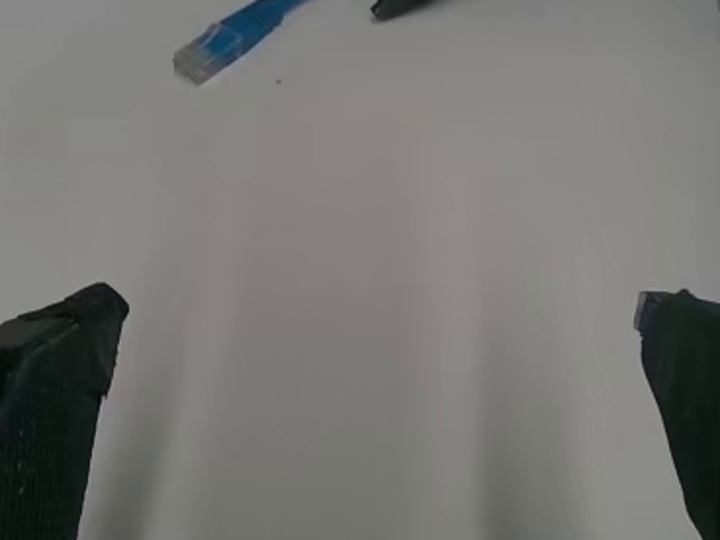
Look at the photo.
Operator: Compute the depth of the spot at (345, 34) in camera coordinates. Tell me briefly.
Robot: 249 mm or so.
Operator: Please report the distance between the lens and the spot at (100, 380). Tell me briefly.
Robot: About 93 mm.
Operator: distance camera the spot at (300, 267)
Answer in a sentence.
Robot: Its depth is about 201 mm.
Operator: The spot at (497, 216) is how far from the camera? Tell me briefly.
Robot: About 209 mm from the camera.
